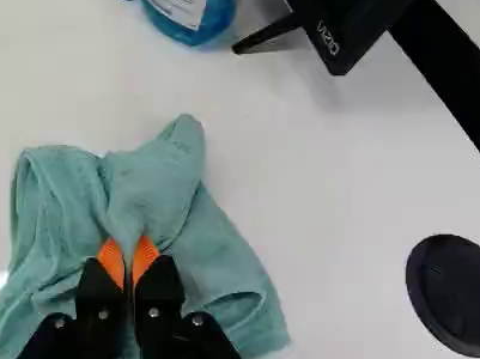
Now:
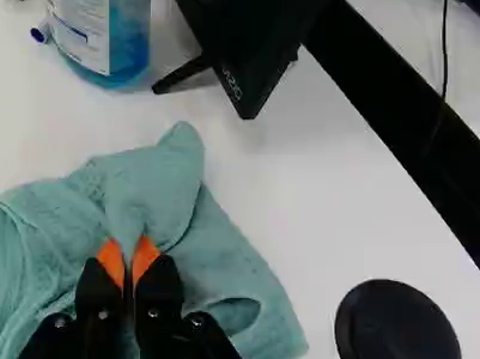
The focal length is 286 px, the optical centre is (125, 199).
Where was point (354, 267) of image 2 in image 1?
[424, 222]
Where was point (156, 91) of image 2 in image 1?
[236, 51]
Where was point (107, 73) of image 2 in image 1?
[196, 28]
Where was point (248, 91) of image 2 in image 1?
[345, 47]
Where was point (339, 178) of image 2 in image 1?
[411, 143]
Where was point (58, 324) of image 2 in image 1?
on the gripper
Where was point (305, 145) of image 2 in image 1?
[380, 110]
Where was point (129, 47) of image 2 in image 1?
[222, 3]
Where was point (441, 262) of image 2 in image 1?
out of view
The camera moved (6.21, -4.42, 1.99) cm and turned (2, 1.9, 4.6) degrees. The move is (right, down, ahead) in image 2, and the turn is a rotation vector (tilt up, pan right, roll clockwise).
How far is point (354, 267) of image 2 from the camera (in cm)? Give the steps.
Match in image 1: (424, 222)
Lens distortion: too large to triangulate
Depth ≈ 21.4 cm
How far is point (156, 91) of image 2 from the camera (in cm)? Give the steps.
Match in image 1: (236, 51)
Lens distortion: small
Corrected for the turn = (236, 51) rotated by (-2, -1.9, -4.6) degrees = (212, 57)
Shift in x = 212 − 156 = 56 px
Pixels from centre = 212 − 125 = 87 px
Depth = (focal length × move right − pixels from centre × move ahead) / shift = (286 × 6.21 − 87 × 1.99) / 56 = (1776.06 − 173.13) / 56 = 1602.93 / 56 = 28.6 cm
